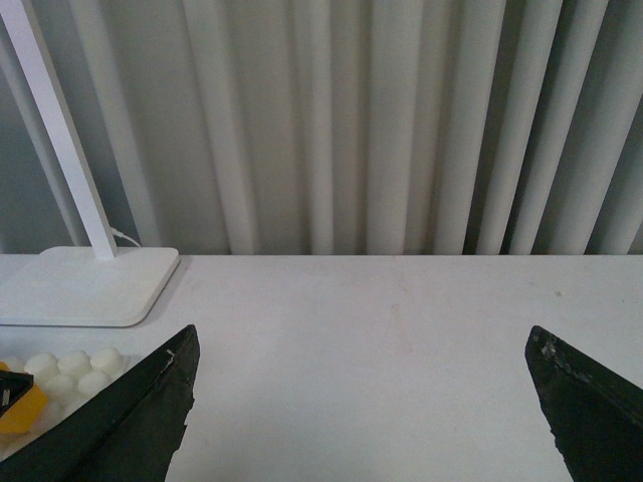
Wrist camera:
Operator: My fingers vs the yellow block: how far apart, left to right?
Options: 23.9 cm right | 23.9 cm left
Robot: 23.9 cm left
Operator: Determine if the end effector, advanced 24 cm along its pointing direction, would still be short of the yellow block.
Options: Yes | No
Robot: No
